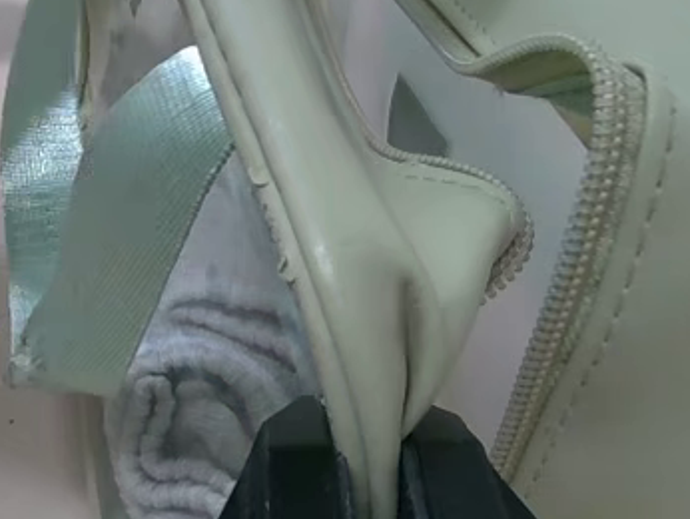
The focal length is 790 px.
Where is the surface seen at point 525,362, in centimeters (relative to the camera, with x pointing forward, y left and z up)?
(9.5, -2.1, -1.2)

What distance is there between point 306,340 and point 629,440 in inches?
2.02

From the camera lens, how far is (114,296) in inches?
5.55

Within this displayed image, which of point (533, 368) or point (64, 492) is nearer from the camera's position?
point (533, 368)

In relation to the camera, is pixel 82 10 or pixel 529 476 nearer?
pixel 529 476

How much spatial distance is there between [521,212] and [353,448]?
3.6 centimetres

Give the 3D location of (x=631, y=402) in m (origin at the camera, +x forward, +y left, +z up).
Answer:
(0.101, -0.036, -0.018)

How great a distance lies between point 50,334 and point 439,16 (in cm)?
9.0

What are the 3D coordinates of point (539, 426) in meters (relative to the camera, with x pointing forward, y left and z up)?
(0.099, -0.024, -0.021)

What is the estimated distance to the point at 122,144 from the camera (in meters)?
0.13

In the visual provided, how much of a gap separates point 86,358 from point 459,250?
0.290ft

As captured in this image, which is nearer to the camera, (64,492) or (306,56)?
(306,56)

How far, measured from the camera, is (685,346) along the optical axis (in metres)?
0.10

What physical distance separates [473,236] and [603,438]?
0.04 metres

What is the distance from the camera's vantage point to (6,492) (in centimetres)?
19.0

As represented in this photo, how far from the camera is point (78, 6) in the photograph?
7.58 inches

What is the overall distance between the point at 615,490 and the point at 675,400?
16 millimetres

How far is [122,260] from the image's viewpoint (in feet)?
0.45

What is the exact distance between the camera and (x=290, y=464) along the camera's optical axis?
70 mm

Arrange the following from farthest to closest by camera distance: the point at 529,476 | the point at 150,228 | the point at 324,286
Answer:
the point at 150,228 > the point at 529,476 > the point at 324,286

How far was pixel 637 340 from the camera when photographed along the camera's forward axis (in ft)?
0.32

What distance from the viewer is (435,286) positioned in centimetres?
8.3

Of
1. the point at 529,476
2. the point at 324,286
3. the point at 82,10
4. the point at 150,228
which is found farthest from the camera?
the point at 82,10
